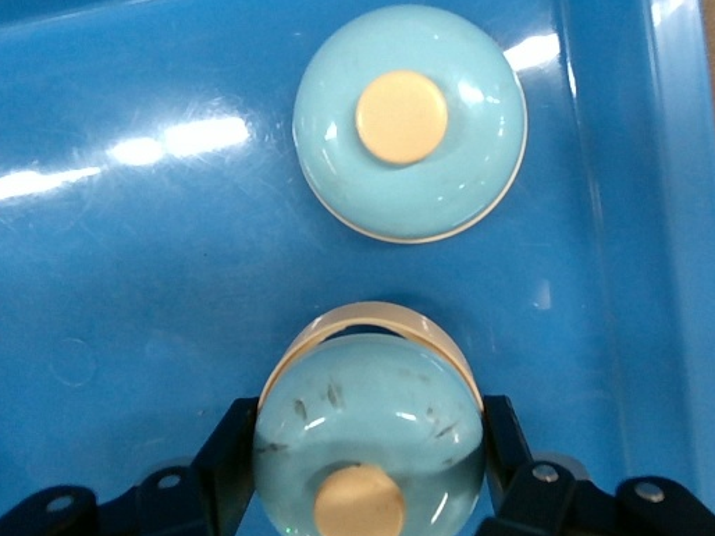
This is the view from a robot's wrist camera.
Query: Could you estimate how far the resting bell at pixel [412, 124] is from the camera? Reply in plain English.
Result: It's 11.5 centimetres away.
Query: I'd like to know the width of the resting bell at pixel [412, 124]. Reply in plain English.
Result: 5.7 centimetres, roughly.
